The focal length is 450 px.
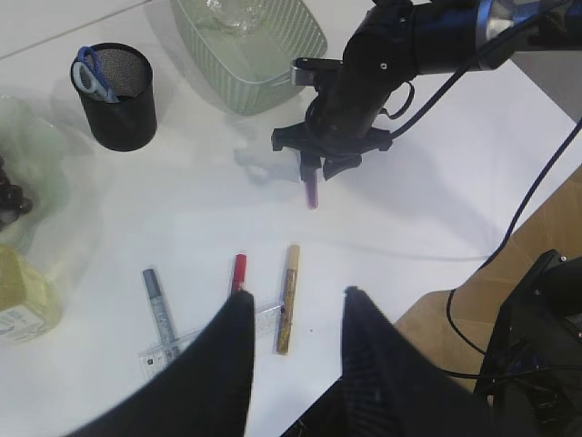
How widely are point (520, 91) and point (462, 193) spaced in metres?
0.247

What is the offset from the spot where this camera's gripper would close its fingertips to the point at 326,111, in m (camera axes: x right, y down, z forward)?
(0.032, -0.124, 0.328)

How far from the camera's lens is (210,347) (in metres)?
0.088

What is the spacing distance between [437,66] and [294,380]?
0.357 metres

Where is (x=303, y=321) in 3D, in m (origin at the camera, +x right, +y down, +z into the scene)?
(0.014, 0.140, 0.531)

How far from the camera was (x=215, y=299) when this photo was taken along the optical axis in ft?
1.703

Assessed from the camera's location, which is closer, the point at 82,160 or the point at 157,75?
the point at 82,160

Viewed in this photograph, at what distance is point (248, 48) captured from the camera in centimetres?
67.2

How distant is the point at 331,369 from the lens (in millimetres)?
517

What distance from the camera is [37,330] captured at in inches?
17.73

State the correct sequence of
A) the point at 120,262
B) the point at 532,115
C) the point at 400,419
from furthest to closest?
the point at 532,115, the point at 120,262, the point at 400,419

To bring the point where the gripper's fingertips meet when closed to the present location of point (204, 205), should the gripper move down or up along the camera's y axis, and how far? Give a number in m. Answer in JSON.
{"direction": "up", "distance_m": 0.030}

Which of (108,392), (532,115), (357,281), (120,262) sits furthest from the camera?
(532,115)

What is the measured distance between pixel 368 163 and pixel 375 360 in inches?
22.48

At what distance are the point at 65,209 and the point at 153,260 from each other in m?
0.118

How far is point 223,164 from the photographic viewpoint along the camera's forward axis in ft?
1.941

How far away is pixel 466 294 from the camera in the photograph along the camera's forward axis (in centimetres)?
151.5

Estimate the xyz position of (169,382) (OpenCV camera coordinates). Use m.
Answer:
(-0.021, 0.030, 0.076)

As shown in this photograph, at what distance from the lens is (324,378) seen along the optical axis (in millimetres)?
512

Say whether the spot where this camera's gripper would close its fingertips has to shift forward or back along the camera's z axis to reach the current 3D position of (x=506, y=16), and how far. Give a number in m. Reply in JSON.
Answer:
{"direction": "forward", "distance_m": 0.200}

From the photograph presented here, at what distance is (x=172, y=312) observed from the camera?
0.504 m

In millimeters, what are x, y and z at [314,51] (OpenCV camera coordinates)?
(31, -211, 621)

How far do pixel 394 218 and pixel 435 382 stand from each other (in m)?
0.550

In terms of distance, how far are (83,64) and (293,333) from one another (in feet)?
1.224

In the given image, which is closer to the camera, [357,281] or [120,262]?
[120,262]

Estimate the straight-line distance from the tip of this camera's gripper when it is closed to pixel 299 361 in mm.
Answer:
419

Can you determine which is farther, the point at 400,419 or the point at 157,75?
the point at 157,75
